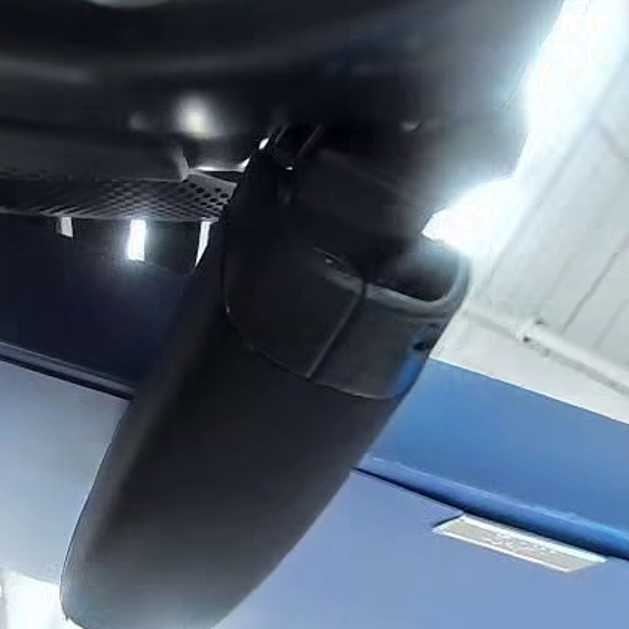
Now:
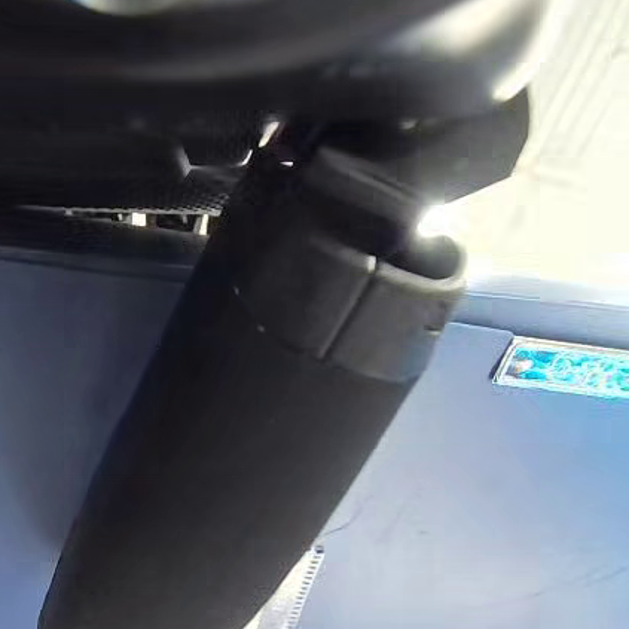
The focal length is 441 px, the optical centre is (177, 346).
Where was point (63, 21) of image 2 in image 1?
on the gripper
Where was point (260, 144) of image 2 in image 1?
on the gripper
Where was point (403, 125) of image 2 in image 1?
on the gripper
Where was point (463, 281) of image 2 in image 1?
on the gripper
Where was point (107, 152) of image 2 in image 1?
on the gripper
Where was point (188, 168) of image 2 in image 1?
on the gripper
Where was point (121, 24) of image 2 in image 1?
on the gripper
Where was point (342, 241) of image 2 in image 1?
on the gripper
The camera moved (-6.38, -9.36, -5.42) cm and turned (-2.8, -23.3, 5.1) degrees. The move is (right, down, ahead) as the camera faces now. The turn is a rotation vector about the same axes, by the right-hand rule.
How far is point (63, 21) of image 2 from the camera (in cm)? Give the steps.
In image 1: it moves with the camera, so can't triangulate
Depth by eye ≈ 3.8 cm
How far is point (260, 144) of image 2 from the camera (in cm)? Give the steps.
In image 1: it moves with the camera, so can't triangulate
Depth by eye ≈ 5.3 cm
